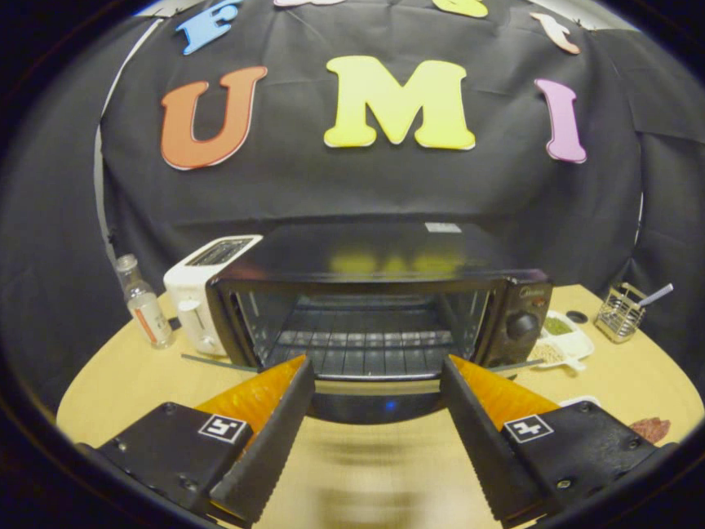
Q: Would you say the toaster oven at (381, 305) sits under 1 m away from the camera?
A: Yep
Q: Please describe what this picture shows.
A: A two-fingered gripper faces a black toaster oven on a light wooden table, with a white toaster, a bottle and food items nearby and colourful letters hanging on a black cloth behind.
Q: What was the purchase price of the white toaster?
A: The price of the white toaster cannot be determined from the photo.
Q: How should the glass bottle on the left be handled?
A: It should be grasped gently but securely around its body and kept upright.
